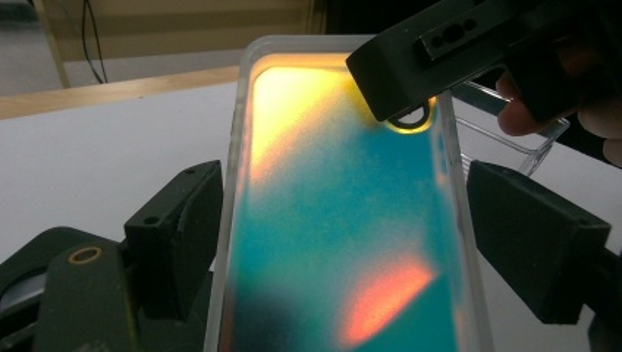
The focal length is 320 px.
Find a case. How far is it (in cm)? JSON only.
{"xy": [345, 220], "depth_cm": 8.5}
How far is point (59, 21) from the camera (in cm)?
100.6
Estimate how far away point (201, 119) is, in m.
0.337
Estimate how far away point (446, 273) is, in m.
0.079
